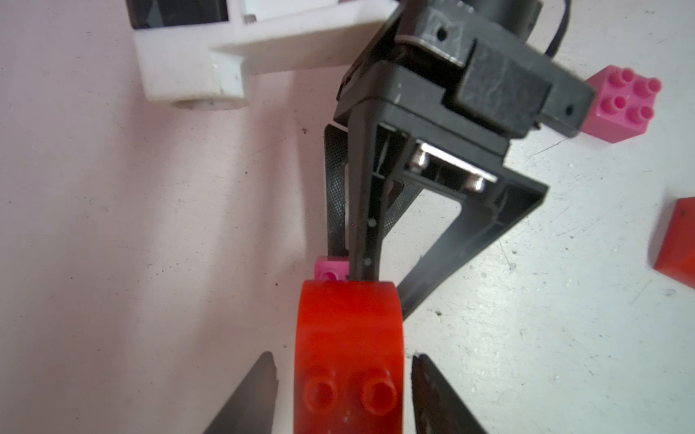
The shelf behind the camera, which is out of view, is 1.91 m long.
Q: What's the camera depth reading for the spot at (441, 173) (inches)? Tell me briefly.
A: Close to 3.7 inches.
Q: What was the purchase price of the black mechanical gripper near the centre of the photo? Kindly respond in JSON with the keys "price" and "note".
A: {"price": null, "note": "The price cannot be determined from the photo."}
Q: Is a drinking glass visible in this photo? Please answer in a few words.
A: No, there is not.
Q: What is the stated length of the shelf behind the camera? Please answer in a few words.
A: 1.91 m
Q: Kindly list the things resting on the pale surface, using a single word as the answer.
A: Bricks
